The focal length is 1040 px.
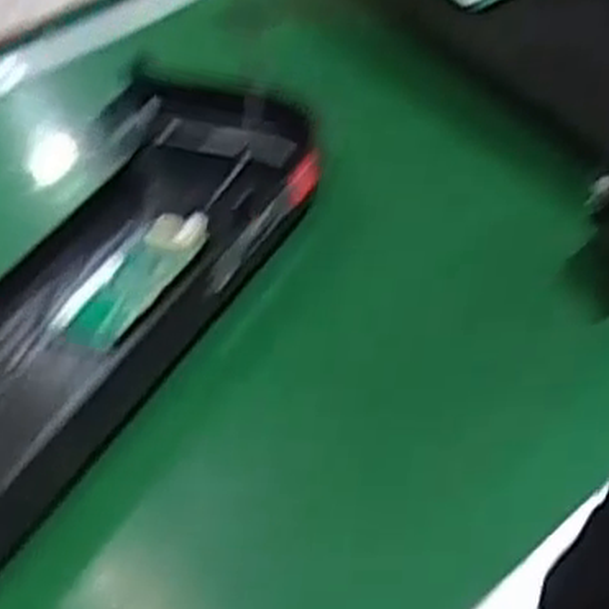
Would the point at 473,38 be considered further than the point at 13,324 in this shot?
Yes

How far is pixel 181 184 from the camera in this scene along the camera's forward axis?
2.344 ft

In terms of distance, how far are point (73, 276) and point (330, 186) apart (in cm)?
16.4

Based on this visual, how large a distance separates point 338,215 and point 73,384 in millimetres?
189

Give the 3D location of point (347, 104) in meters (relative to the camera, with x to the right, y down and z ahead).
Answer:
(0.028, -0.131, 0.687)

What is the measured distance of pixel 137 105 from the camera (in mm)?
749

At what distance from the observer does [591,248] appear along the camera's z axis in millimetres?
570

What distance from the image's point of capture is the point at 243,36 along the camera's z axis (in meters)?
0.87

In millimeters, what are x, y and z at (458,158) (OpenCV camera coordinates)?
(99, -93, 662)

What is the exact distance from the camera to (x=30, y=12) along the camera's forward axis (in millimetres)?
1115

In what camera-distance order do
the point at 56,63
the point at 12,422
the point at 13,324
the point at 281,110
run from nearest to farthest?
the point at 12,422 < the point at 13,324 < the point at 281,110 < the point at 56,63

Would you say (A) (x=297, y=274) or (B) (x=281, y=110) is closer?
(A) (x=297, y=274)

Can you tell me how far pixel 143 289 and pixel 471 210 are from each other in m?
0.20

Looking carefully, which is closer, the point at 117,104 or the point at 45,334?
the point at 45,334

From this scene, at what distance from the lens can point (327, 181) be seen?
0.65 m

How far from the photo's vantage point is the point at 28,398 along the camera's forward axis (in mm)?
566

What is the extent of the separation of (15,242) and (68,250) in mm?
230

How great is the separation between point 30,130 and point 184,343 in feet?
1.26

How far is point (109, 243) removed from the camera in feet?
2.10

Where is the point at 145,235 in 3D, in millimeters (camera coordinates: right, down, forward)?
(-96, -41, 642)

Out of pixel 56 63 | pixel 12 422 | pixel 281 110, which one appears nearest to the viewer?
pixel 12 422

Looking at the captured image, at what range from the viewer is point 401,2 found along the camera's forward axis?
78.1 cm
